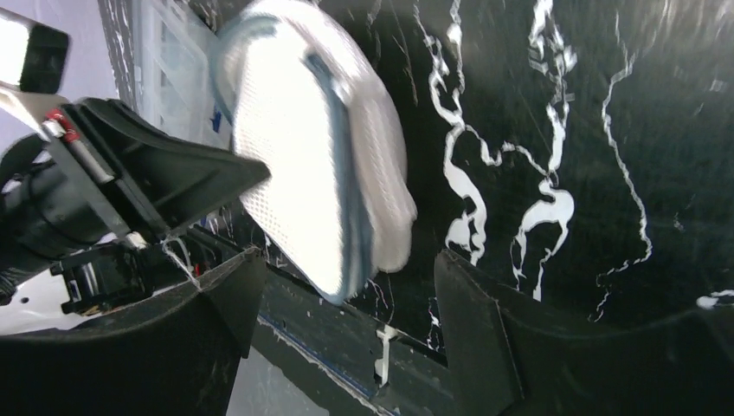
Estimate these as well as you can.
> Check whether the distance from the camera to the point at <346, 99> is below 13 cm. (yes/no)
No.
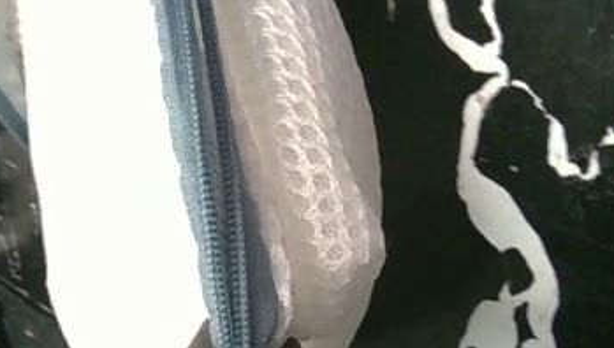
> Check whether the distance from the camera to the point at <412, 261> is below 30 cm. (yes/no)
Yes.
